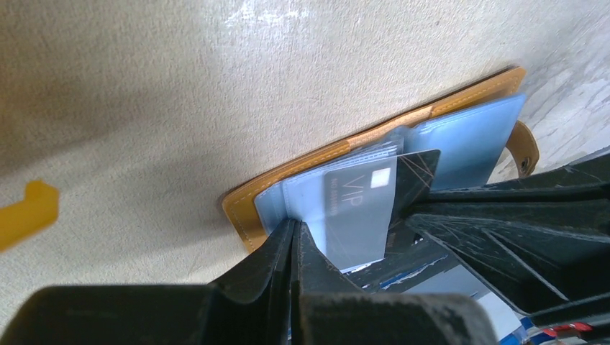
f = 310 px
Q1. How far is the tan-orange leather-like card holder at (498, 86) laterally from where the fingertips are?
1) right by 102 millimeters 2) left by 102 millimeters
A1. 1) right by 102 millimeters

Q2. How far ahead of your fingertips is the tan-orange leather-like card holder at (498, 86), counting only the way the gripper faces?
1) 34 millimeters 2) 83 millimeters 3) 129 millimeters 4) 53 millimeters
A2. 4) 53 millimeters

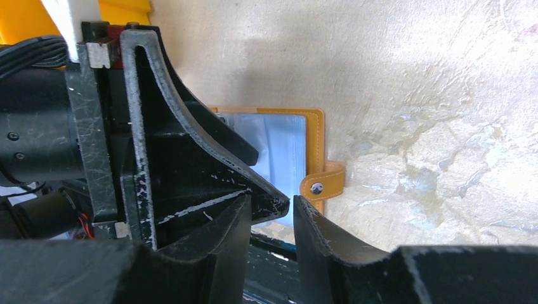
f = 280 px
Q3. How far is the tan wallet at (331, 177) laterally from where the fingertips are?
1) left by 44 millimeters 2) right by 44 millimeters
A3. 2) right by 44 millimeters

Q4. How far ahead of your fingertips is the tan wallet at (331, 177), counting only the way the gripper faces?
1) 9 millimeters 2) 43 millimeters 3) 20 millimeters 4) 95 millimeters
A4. 2) 43 millimeters

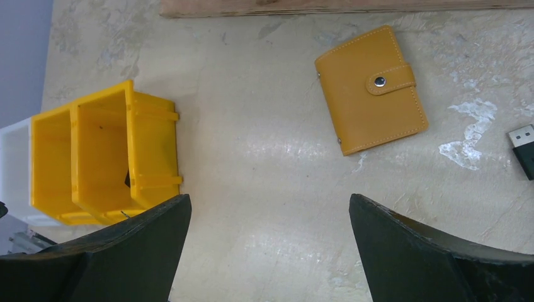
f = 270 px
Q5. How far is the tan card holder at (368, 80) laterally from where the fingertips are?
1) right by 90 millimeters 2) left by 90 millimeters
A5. 1) right by 90 millimeters

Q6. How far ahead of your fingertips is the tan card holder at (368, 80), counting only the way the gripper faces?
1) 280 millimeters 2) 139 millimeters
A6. 2) 139 millimeters

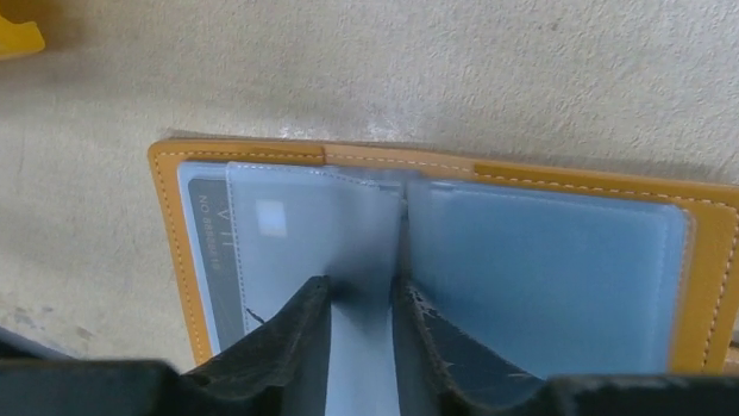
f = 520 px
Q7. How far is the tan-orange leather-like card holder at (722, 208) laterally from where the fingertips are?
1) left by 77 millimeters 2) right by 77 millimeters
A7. 2) right by 77 millimeters

